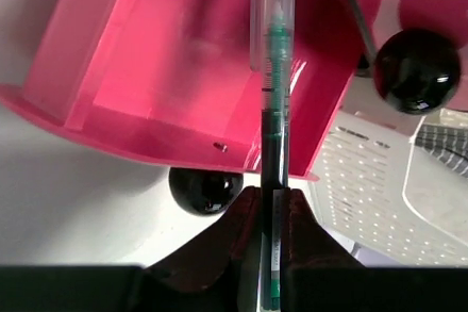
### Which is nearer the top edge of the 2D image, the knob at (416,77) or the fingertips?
The knob at (416,77).

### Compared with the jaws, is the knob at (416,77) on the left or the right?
Right.

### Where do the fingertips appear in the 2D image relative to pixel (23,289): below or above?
Above.

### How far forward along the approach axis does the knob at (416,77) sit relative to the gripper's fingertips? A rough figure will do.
1 in.

